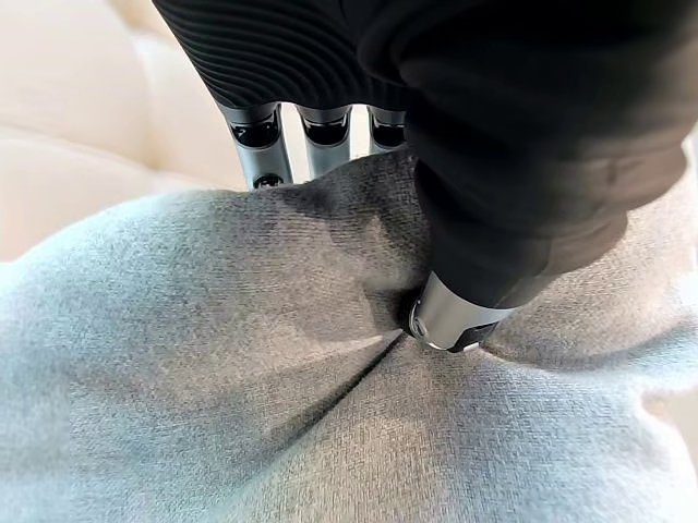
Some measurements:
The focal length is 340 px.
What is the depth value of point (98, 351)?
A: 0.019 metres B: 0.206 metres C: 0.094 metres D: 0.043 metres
C: 0.094 metres
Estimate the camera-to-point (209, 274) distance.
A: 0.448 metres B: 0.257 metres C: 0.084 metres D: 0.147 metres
C: 0.084 metres
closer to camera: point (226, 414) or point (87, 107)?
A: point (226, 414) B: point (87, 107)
A: point (226, 414)
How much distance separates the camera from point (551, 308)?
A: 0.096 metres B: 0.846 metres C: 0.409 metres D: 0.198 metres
A: 0.096 metres
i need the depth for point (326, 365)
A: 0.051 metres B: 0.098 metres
B: 0.098 metres
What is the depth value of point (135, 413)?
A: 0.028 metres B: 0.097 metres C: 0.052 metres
B: 0.097 metres
